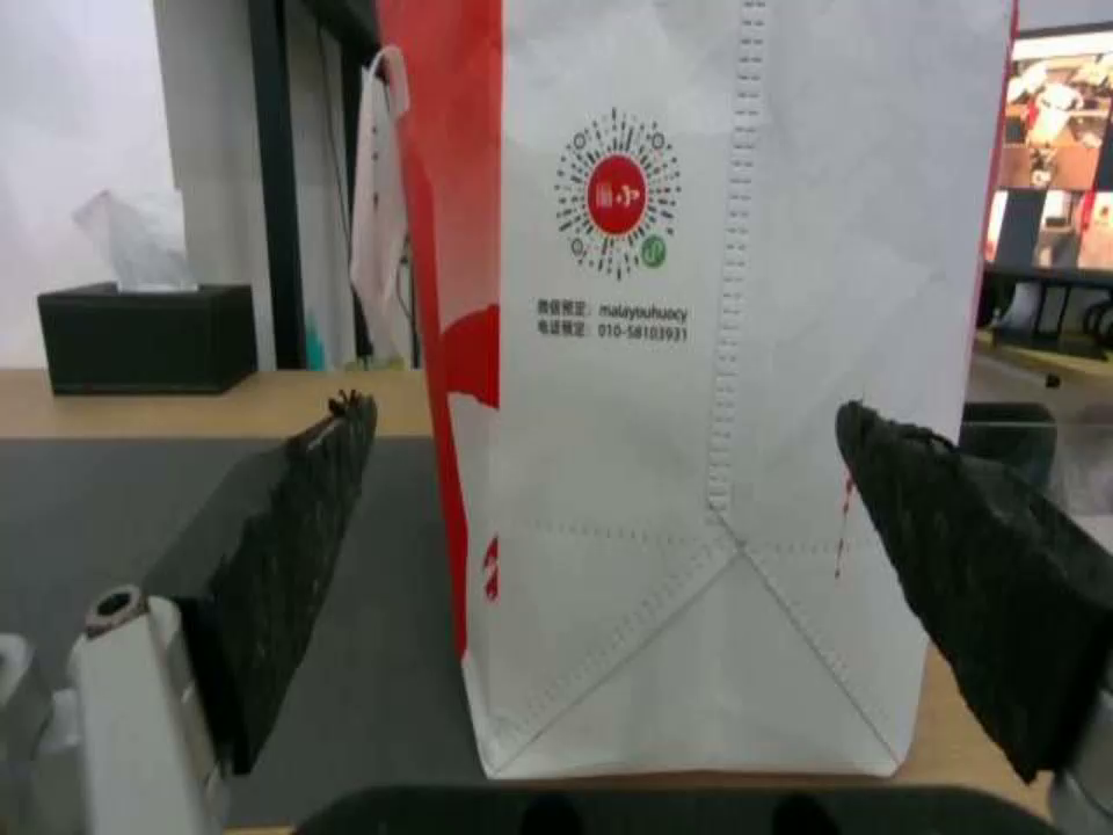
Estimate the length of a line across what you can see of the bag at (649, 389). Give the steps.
True size ~ 22.1 cm
Edge pixels: (429, 389), (964, 389)
Size in the image = 964 - 429 = 535 px
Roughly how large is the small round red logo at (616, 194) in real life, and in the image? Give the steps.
True size ~ 2.2 cm
Edge pixels: (587, 194), (645, 194)
Size in the image = 645 - 587 = 58 px
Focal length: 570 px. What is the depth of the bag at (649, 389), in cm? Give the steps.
Distance = focal length * true size / size in the image = 570 * 22.1 / 535 = 23.5 cm
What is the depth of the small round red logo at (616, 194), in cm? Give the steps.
Distance = focal length * true size / size in the image = 570 * 2.2 / 58 = 21.6 cm
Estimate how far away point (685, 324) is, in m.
0.22
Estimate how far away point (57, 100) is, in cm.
75.1
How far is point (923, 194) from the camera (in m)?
0.21
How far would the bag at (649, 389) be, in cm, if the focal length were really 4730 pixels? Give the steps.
Distance = focal length * true size / size in the image = 4730 * 22.1 / 535 = 195.4 cm
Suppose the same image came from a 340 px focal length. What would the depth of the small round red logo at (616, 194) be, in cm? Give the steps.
Distance = focal length * true size / size in the image = 340 * 2.2 / 58 = 12.9 cm
